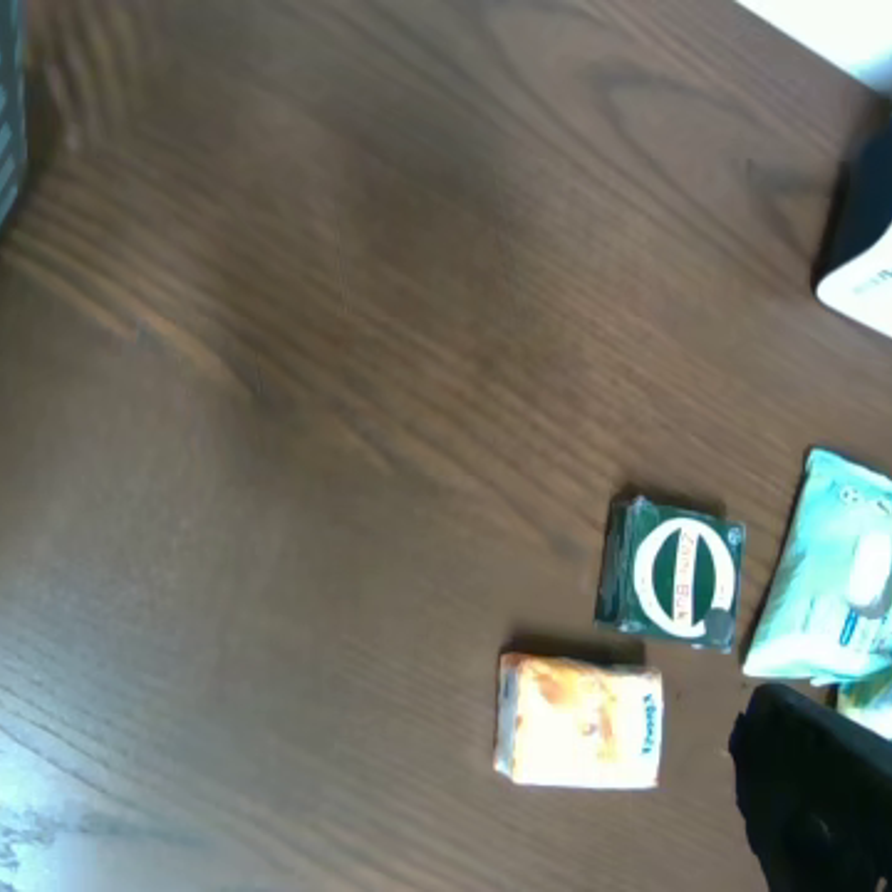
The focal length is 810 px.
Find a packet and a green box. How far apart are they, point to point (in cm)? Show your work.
Packet: at (865, 536), depth ≈ 39.7 cm
Green box: at (672, 548), depth ≈ 38.3 cm
Offset in the image plane ≈ 10.3 cm
Depth offset = 39.7 - 38.3 = 1.4 cm
Total distance = √(offset in the image plane² + depth offset²) = √(10.3² + 1.4²) = 10.4 cm
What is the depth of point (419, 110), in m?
0.413
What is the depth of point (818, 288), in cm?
44.3
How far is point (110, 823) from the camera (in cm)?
33.6
